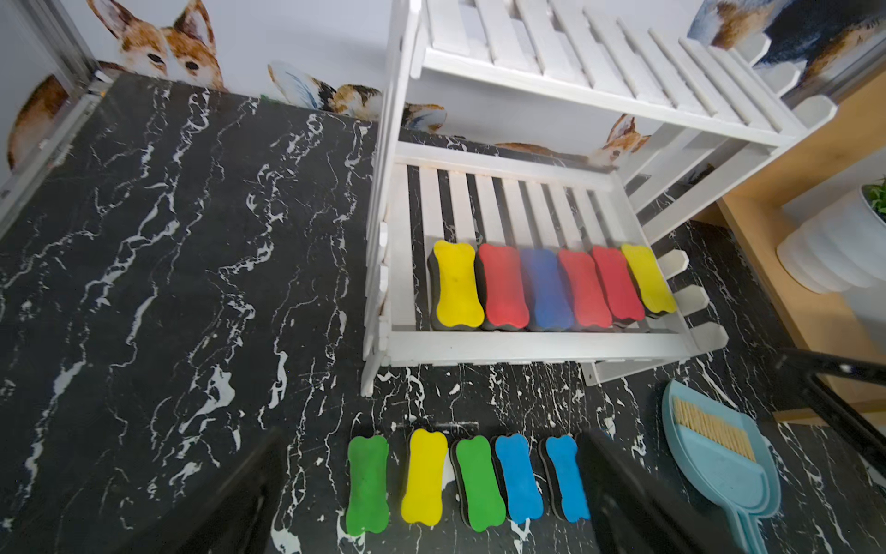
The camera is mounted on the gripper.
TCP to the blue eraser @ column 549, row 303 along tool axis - 0.15 m
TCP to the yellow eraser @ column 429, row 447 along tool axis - 0.14 m
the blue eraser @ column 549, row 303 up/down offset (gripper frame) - 0.05 m down
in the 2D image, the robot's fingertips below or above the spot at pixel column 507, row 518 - above
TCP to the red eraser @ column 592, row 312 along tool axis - 0.16 m
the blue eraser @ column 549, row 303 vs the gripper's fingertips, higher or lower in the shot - higher
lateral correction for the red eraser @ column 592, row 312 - 0.13 m right
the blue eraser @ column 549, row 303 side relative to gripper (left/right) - right
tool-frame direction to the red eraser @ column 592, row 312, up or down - down
